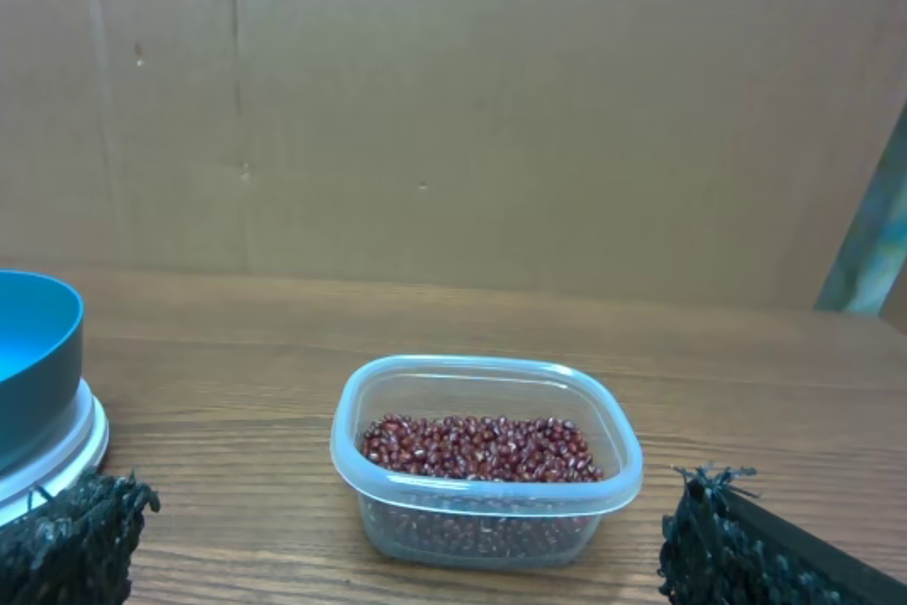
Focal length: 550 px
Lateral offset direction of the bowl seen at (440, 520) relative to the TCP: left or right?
Right
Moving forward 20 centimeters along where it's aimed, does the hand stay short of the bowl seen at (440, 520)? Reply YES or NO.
NO
